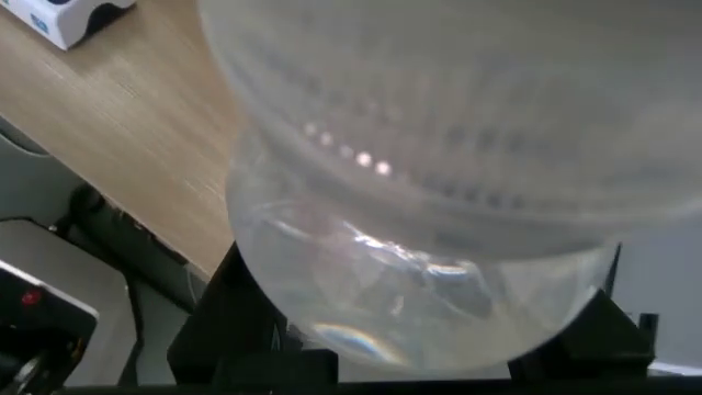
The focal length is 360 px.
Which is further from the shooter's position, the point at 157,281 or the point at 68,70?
the point at 157,281

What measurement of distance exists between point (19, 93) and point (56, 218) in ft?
2.46

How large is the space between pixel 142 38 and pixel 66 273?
2.348 ft

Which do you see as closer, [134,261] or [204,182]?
[204,182]

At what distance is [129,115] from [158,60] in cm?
8.5

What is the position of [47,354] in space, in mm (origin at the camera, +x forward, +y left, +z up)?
(784, 670, -352)

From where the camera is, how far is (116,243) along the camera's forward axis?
100.8 centimetres

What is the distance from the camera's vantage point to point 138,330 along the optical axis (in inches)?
38.48

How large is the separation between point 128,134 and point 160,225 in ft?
0.38

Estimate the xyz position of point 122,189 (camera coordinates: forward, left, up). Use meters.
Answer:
(0.399, 0.256, 0.008)

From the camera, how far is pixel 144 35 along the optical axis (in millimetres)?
454

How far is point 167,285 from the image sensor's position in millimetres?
1033

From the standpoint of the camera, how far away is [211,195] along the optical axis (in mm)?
436

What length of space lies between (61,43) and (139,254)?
0.78 meters

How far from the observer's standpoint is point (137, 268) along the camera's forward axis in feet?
3.33

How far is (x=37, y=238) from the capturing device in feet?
2.91

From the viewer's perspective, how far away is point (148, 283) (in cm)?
101.5

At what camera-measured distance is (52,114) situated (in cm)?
39.1

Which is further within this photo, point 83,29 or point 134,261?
point 134,261

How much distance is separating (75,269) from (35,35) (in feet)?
2.34

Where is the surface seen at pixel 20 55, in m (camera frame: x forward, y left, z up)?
(0.393, 0.365, 0.156)
